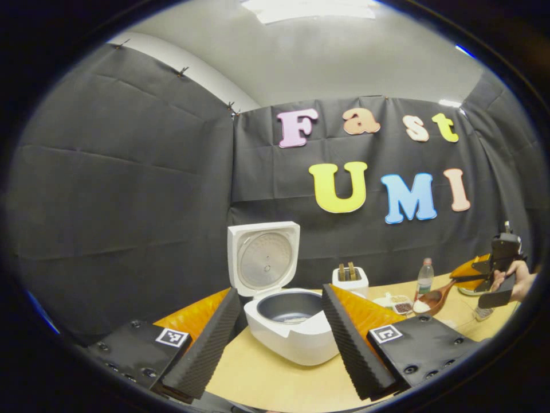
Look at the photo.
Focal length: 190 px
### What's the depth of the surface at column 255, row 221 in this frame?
about 114.5 centimeters

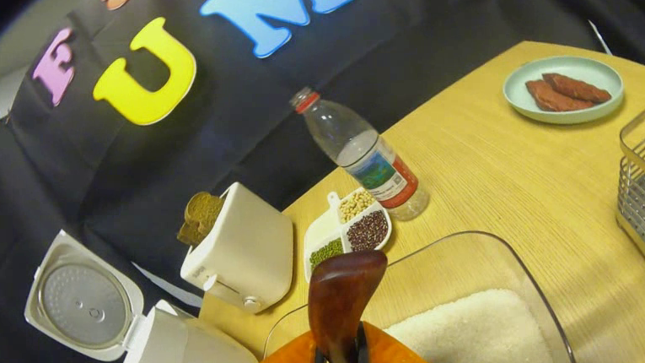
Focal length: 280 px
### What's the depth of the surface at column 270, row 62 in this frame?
about 61.7 centimeters

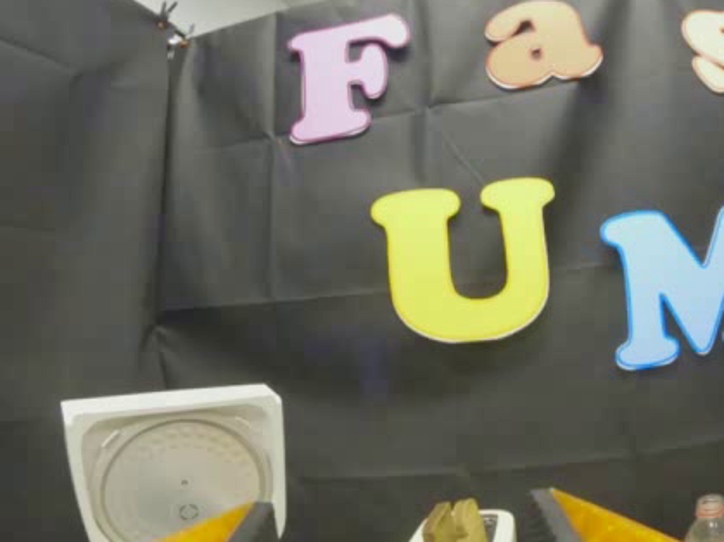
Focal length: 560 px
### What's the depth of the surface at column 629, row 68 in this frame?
about 97.7 centimeters

